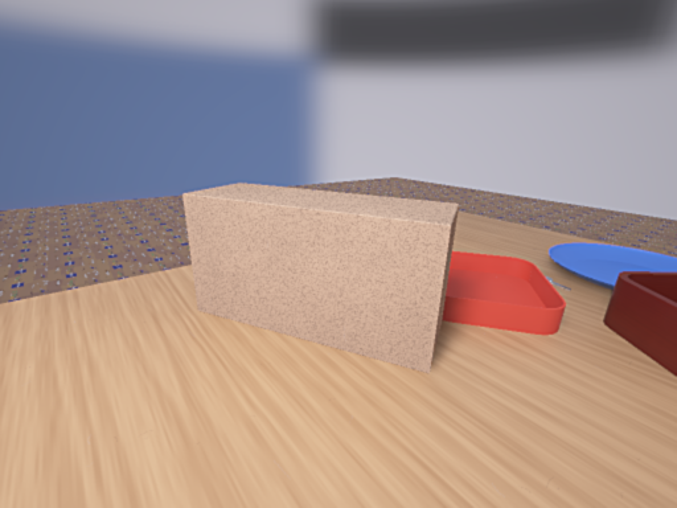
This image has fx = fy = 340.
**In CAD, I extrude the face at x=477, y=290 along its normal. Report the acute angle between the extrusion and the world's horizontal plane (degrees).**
90°

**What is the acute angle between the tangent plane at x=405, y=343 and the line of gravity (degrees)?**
0°

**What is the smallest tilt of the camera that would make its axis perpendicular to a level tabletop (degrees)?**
70°

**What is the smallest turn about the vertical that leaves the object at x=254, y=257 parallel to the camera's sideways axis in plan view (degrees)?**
22°

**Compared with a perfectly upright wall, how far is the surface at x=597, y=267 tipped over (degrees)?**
90°

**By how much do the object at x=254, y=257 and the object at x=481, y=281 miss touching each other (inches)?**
0.3 inches

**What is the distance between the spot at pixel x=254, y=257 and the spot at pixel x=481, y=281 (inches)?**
12.7 inches

